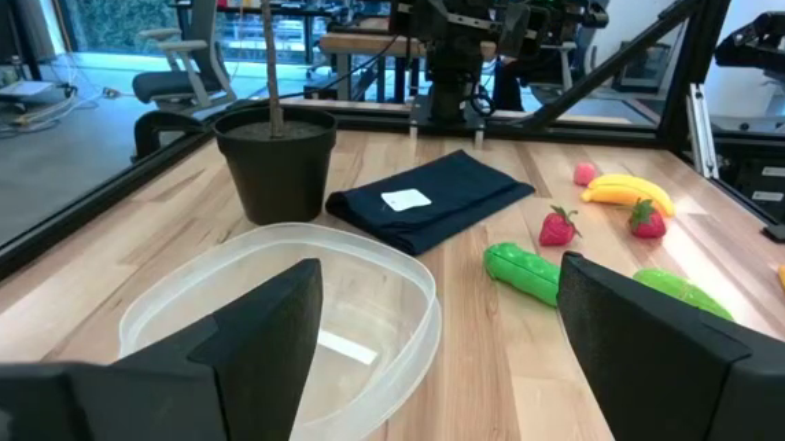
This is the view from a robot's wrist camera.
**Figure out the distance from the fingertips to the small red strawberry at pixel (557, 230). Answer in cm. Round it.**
35 cm.

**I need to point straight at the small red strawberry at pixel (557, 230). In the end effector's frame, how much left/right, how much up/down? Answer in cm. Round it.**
Right by 15 cm, down by 12 cm.

